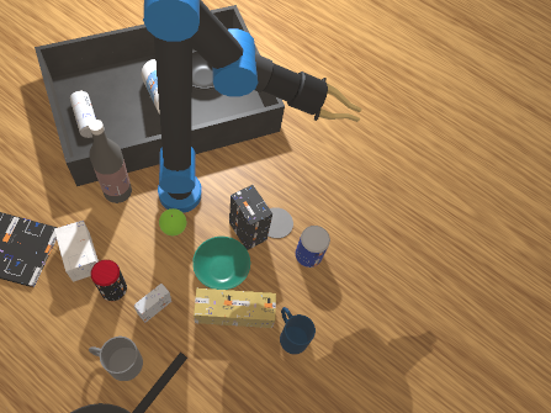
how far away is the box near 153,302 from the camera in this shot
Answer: 4.1 feet
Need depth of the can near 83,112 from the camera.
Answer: 4.9 feet
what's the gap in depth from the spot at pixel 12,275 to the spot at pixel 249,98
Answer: 1.1 feet
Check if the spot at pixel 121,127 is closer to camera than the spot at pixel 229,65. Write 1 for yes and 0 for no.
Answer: 0
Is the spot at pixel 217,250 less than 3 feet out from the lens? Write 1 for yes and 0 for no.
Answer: 0
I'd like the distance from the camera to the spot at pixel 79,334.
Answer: 4.1 feet
